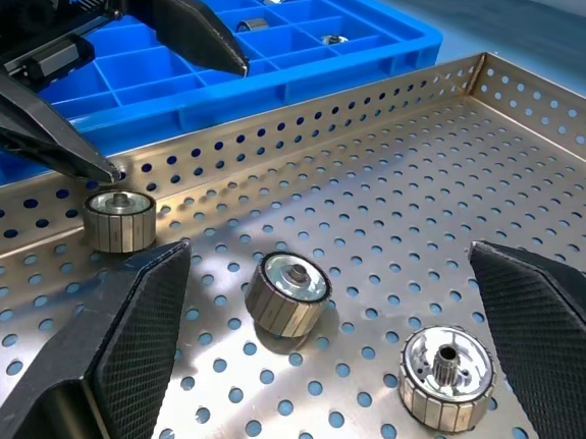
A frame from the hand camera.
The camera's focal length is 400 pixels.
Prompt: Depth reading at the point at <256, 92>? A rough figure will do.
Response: 25 centimeters

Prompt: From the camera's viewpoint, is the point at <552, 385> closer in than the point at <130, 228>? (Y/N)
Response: Y

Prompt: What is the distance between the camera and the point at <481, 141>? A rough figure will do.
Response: 33 centimeters

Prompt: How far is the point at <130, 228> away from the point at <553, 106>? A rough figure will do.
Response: 33 centimeters

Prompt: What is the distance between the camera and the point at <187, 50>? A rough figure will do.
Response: 19 centimeters

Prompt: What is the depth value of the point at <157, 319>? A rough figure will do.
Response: 8 centimeters

